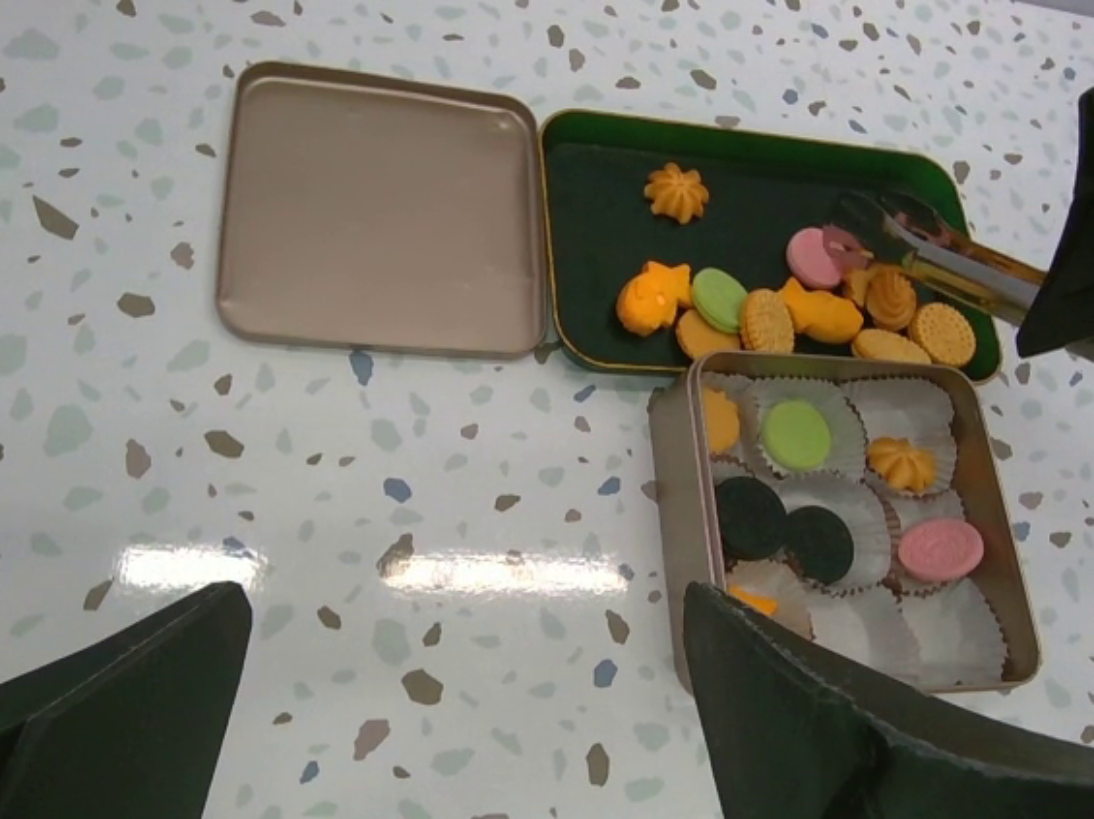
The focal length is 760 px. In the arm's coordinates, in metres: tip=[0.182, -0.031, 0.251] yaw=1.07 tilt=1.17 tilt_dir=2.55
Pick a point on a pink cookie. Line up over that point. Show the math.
Pink cookie: at (942, 550)
Going straight down, the gripper lands at: (382, 672)
Offset right in the picture ≈ 0.314 m
Offset up in the picture ≈ 0.068 m
Picture right, in the arm's axes = (cos(yaw), sin(yaw)) = (cos(1.07), sin(1.07)) = (0.480, 0.877)
Picture up, in the arm's axes = (-sin(yaw), cos(yaw)) = (-0.877, 0.480)
Move = offset right · picture right + offset up · picture up = 0.314 · (0.480, 0.877) + 0.068 · (-0.877, 0.480) = (0.091, 0.308) m
Goal = tip + move = (0.182, -0.031) + (0.091, 0.308) = (0.273, 0.277) m
Length of the move = √(0.091² + 0.308²) = 0.321 m
Already lined up (within 0.02 m)? 0.321 ≥ 0.02, so no
